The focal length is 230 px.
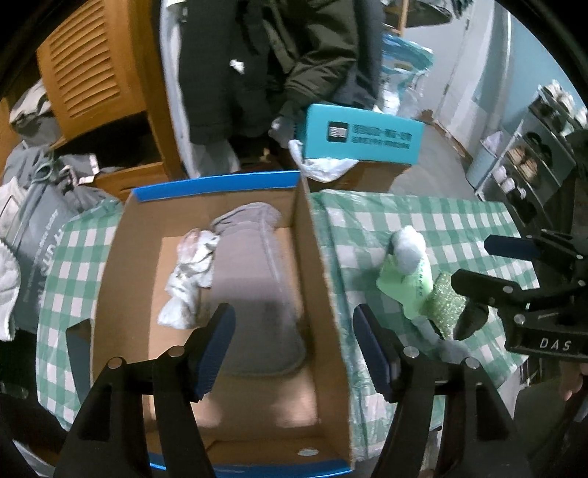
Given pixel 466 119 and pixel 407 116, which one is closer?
pixel 407 116

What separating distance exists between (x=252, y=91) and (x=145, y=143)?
0.58 m

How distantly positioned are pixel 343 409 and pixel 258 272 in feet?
0.56

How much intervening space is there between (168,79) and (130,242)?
1.574 feet

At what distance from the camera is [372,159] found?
535 mm

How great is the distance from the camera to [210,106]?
0.42 metres

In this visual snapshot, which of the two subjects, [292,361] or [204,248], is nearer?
[292,361]

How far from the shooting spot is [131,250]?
23.1 centimetres

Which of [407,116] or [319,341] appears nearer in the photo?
[319,341]

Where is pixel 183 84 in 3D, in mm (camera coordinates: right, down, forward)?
(-251, -378, 374)

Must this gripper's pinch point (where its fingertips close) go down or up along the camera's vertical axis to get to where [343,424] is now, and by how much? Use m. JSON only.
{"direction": "down", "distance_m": 0.107}

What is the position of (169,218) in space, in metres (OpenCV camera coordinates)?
(-0.178, -0.043, 0.290)

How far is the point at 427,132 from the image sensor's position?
1380 mm

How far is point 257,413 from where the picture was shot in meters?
0.21

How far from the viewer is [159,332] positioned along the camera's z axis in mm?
248

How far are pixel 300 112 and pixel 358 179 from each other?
0.27m

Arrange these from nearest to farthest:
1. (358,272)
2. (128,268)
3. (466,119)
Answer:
1. (128,268)
2. (358,272)
3. (466,119)

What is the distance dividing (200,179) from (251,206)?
73mm

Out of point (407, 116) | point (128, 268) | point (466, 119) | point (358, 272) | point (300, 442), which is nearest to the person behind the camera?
point (300, 442)

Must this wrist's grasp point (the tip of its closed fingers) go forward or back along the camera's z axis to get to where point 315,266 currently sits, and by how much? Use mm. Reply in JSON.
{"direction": "forward", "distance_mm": 86}

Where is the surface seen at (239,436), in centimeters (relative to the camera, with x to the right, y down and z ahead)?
(-6.2, 22.1, 19.0)

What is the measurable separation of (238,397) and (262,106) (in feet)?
1.89

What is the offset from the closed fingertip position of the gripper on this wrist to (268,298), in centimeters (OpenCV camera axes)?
(-2.7, 2.2, 11.7)

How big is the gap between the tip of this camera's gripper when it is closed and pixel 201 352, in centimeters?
6.7

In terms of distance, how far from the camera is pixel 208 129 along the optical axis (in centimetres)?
45.8

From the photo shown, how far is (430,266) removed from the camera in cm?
34.0

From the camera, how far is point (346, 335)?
257mm
